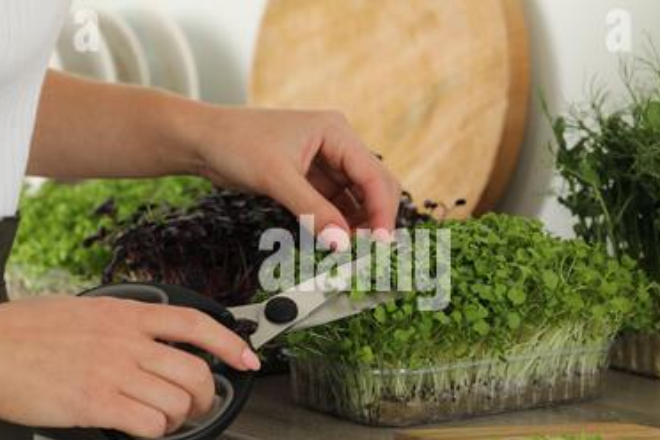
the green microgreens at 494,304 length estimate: 191 mm.
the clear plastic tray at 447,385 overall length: 168 mm.
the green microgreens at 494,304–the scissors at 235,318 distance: 144 mm.
